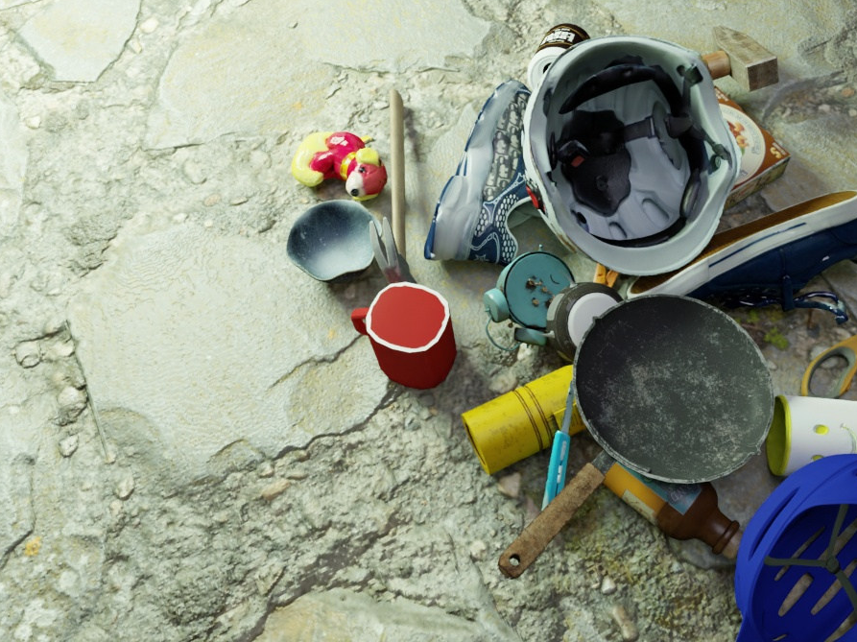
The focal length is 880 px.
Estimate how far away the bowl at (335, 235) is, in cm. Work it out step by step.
Edges: (286, 245), (372, 245)
Actual size: about 10.1 cm
Size in the image = 372 - 286 = 86 px
Distance from the camera = focal length * actual size / size in the image = 880 * 10.1 / 86 = 103.3 cm
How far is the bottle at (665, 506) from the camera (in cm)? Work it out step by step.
Edges: (604, 479), (742, 531)
Actual size: about 14.8 cm
Size in the image = sqrt((742 - 604)^2 + (531 - 479)^2) = 147 px
Distance from the camera = focal length * actual size / size in the image = 880 * 14.8 / 147 = 88.6 cm
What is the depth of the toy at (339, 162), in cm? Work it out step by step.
Edges: (291, 169), (386, 169)
Actual size: about 11.9 cm
Size in the image = 386 - 291 = 95 px
Distance from the camera = focal length * actual size / size in the image = 880 * 11.9 / 95 = 110.2 cm
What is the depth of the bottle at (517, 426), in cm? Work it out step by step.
Edges: (464, 426), (572, 376)
Actual size: about 12.5 cm
Size in the image = sqrt((572 - 464)^2 + (426 - 376)^2) = 119 px
Distance from the camera = focal length * actual size / size in the image = 880 * 12.5 / 119 = 92.4 cm
